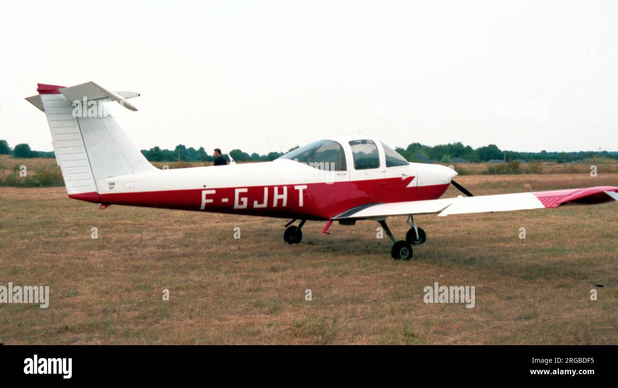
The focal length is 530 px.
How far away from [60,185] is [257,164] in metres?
25.5

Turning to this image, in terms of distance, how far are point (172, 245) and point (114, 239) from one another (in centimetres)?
162

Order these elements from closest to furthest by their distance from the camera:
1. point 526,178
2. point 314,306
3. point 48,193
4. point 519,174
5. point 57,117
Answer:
point 314,306 → point 57,117 → point 48,193 → point 526,178 → point 519,174

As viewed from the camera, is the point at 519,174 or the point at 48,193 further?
the point at 519,174

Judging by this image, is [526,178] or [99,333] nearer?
[99,333]

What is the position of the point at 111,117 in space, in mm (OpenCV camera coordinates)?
(-3069, -1182, 8297)

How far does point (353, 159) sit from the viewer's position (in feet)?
32.3

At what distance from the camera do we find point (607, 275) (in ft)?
26.0

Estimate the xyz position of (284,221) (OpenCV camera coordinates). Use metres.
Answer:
(-0.69, 0.77, 14.86)

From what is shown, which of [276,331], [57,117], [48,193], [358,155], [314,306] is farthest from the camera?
[48,193]

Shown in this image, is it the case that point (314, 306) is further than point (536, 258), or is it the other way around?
point (536, 258)

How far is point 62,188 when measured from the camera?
1125 inches

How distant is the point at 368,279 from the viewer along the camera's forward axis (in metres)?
7.82

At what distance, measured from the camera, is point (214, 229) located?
13273 millimetres

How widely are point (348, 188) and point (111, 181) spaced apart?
4094 millimetres

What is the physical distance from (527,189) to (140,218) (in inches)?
676

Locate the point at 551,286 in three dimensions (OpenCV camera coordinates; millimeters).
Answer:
(3306, 1259, 7289)

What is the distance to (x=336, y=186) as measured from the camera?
9.77 meters

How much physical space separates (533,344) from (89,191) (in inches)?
253

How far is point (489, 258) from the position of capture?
30.5 feet

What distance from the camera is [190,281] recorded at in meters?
7.68

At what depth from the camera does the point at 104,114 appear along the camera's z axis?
8.20m
